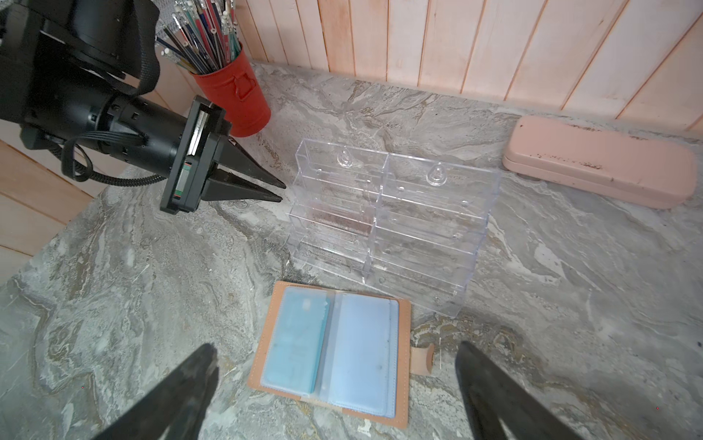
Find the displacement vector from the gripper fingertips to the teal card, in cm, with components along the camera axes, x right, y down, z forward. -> (-4.8, 7.1, 16.7)
